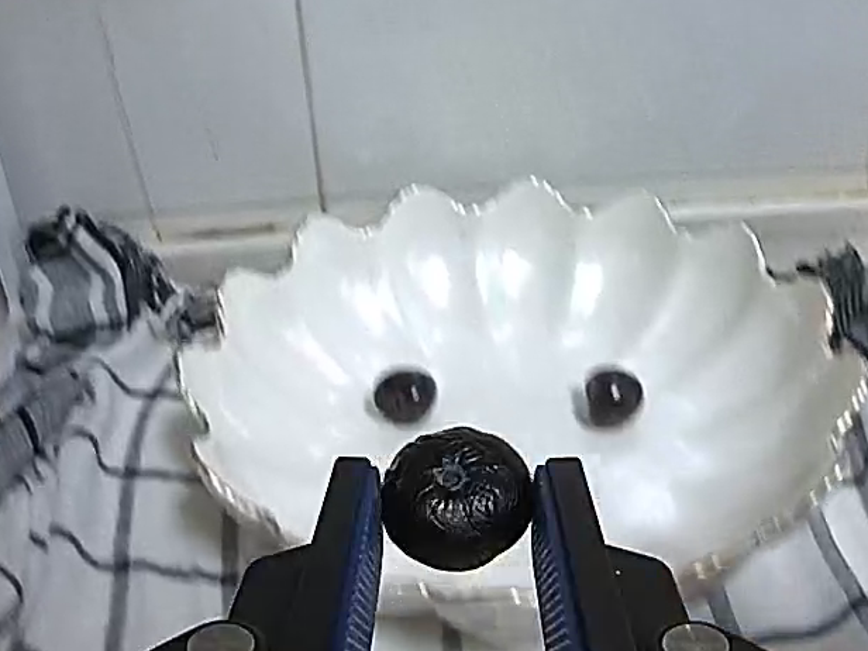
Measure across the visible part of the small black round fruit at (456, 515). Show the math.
True span ≈ 2.1 cm
Endpoints: (456, 427), (456, 569)
Span in the image = 569 - 427 = 142 px
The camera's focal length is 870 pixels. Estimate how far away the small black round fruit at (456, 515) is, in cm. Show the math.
Depth = focal length * true span / span in the image = 870 * 2.1 / 142 = 12.9 cm
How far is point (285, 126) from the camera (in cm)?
47.8
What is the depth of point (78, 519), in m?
0.351
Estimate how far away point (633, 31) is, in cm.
46.0
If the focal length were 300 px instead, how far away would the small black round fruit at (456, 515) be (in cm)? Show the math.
Depth = focal length * true span / span in the image = 300 * 2.1 / 142 = 4.4 cm
